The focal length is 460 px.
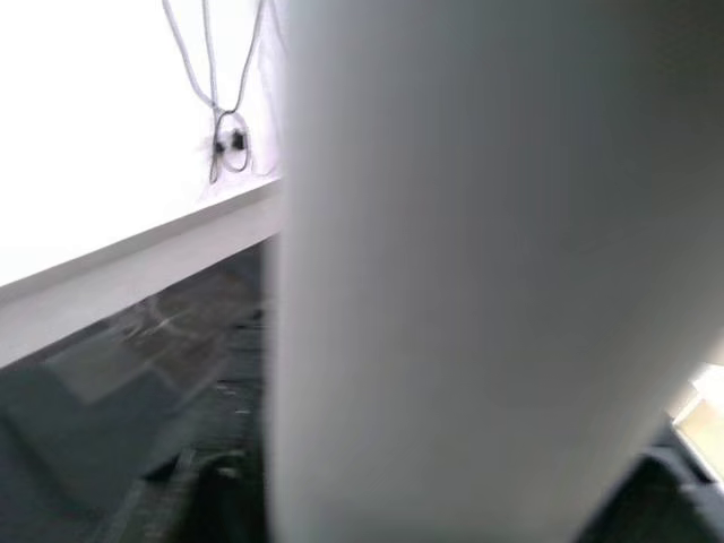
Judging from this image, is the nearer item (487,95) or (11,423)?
(487,95)

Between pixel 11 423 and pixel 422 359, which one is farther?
pixel 11 423

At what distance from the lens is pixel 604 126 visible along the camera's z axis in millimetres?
43

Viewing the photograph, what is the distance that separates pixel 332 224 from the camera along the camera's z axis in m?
0.05

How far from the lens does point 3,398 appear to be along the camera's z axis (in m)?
0.29

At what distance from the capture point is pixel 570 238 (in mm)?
46

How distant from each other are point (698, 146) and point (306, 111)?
0.04 metres

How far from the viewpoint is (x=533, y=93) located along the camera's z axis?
4.3 centimetres

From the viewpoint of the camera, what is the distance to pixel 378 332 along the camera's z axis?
5.2 cm

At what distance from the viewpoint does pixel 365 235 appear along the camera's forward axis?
4.9cm

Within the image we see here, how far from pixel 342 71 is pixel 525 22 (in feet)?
0.06

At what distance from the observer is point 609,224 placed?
0.150ft

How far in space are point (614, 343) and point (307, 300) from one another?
0.04 m

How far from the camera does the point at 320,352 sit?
0.182 ft

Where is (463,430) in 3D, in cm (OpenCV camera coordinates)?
(1.2, 2.0, 5.6)

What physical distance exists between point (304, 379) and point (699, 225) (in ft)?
0.15

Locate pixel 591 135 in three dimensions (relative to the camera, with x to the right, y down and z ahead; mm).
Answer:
(22, -13, 44)

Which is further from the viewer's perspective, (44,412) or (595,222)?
(44,412)

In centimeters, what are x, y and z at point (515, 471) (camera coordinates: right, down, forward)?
(2.0, 2.6, 5.9)

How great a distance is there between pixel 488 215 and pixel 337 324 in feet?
0.07
